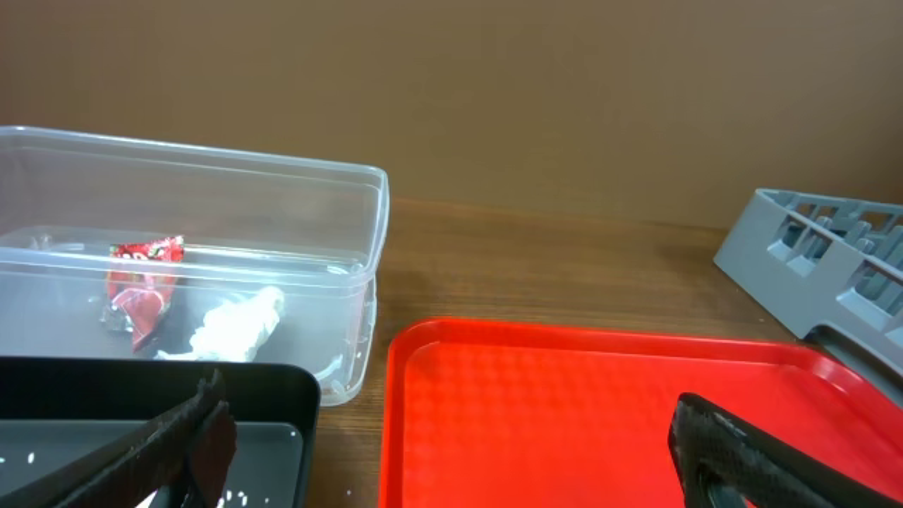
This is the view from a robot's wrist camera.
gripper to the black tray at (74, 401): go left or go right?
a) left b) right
a
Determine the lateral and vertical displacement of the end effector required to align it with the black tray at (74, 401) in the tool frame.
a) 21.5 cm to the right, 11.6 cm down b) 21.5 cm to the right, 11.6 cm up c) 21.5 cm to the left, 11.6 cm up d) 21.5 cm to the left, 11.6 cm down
d
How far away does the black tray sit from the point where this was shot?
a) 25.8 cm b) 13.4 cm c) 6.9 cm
a
